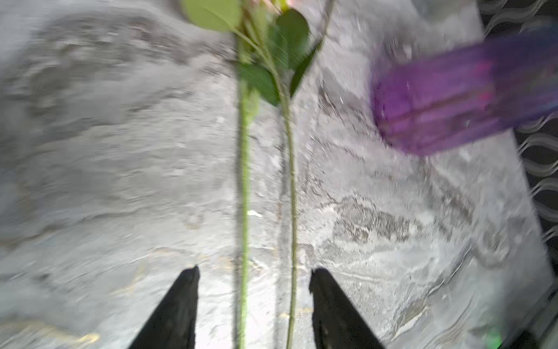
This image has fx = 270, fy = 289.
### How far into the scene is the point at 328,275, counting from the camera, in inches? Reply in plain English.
It's about 4.0 inches away.

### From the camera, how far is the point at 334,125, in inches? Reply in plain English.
Roughly 11.7 inches.

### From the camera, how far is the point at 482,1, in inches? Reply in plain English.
I'd say 23.4 inches.

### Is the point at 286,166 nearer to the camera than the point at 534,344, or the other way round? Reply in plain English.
The point at 286,166 is closer to the camera.

